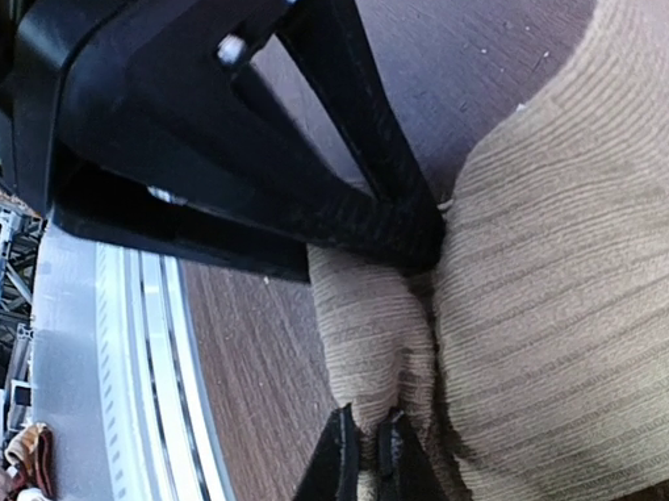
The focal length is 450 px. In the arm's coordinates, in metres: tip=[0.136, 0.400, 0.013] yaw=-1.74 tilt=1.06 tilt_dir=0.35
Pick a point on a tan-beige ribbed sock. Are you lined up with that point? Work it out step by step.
Tan-beige ribbed sock: at (606, 276)
Going straight down, the gripper lands at: (386, 424)
Gap right in the image ≈ 0.054 m
Gap up in the image ≈ 0.026 m
Image right, in the arm's axes = (cos(yaw), sin(yaw)) = (cos(-1.74), sin(-1.74)) = (-0.168, -0.986)
Image up, in the arm's axes = (-sin(yaw), cos(yaw)) = (0.986, -0.168)
Move = gap right · image right + gap up · image up = 0.054 · (-0.168, -0.986) + 0.026 · (0.986, -0.168) = (0.017, -0.058) m
Goal = tip + move = (0.136, 0.400) + (0.017, -0.058) = (0.153, 0.342) m
Length of the move = √(0.017² + (-0.058)²) = 0.060 m
Lined up (within 0.02 m)? 0.060 ≥ 0.02, so no
